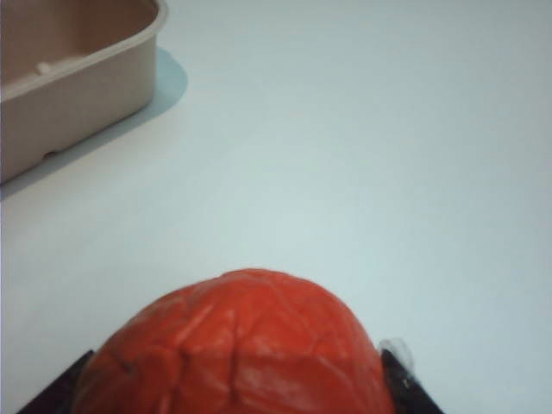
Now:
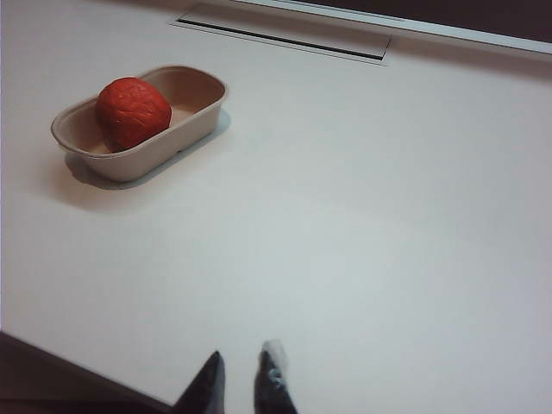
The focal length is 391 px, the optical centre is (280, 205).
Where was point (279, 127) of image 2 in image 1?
[285, 100]
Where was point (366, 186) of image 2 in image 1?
[489, 261]
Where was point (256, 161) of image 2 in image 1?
[224, 179]
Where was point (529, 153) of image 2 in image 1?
out of view
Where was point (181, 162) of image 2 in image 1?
[58, 175]
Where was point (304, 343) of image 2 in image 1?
out of view
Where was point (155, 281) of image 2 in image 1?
out of view
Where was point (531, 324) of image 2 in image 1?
out of view
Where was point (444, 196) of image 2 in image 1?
out of view
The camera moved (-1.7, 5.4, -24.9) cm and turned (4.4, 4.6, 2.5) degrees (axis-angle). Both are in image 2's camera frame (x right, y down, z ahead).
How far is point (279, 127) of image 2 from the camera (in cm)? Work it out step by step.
Match in image 1: (285, 100)
Lens distortion: small
Without the rotation = (285, 100) rotated by (-4.4, -4.6, -2.5) degrees = (250, 132)
Parallax in x = 250 - 279 = -29 px
Pixels from centre = 250 - 280 = -30 px
Depth = (focal length · move right - pixels from centre · move ahead) / parallax = (391 · (-1.7) - (-30) · (-24.9)) / (-29) = (-664.7 - 747) / (-29) = -1411.7 / (-29) = 48.7 cm
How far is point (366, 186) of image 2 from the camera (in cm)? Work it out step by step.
Match in image 1: (489, 261)
Lens distortion: small
Without the rotation = (489, 261) rotated by (-4.4, -4.6, -2.5) degrees = (455, 281)
Parallax in y = 281 - 186 = 95 px
Pixels from centre = 281 - 205 = 76 px
Depth = (focal length · move down - pixels from centre · move ahead) / parallax = (391 · 5.4 - 76 · (-24.9)) / 95 = (2111.4 - (-1892.4)) / 95 = 4003.8 / 95 = 42.1 cm
